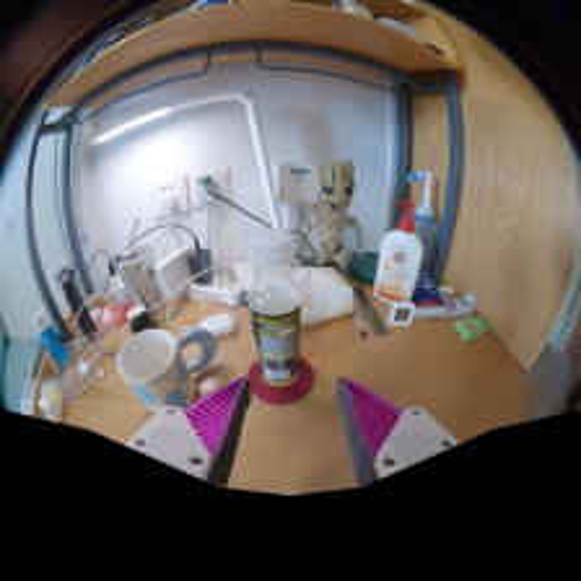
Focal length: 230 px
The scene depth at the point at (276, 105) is 0.365 m.
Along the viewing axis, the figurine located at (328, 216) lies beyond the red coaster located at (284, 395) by 0.131 m.
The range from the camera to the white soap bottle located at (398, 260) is 0.352 m.
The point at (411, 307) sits 0.336 m from the camera.
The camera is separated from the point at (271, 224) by 0.503 m.
